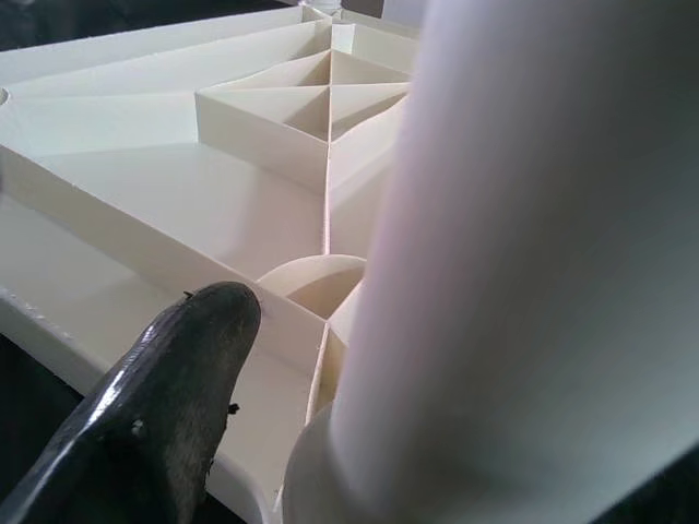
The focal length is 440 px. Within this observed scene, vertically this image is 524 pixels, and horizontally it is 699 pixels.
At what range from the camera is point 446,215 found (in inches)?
2.41

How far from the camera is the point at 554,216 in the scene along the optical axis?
0.05m

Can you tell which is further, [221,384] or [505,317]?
[221,384]

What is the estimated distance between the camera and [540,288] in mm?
51

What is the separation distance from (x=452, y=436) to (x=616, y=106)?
46mm

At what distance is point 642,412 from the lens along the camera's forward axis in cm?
5.5

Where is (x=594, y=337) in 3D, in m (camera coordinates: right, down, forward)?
(0.029, 0.010, 0.051)

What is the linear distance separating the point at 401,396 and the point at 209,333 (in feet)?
0.11

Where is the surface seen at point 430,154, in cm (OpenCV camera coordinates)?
(1.2, -1.5, 6.4)

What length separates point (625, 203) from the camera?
0.05 m

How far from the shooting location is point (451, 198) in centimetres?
6.0

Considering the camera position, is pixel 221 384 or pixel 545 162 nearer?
pixel 545 162

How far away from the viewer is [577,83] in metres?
0.05

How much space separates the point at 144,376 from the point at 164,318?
0.02 metres

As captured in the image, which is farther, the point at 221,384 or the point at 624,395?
the point at 221,384

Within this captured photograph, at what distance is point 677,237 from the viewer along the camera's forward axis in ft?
0.15

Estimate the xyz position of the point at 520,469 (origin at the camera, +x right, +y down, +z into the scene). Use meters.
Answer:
(0.024, 0.030, 0.062)

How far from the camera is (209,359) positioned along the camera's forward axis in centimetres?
7.3

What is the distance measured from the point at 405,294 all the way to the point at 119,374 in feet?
0.14

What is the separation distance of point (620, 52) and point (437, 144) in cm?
2.3
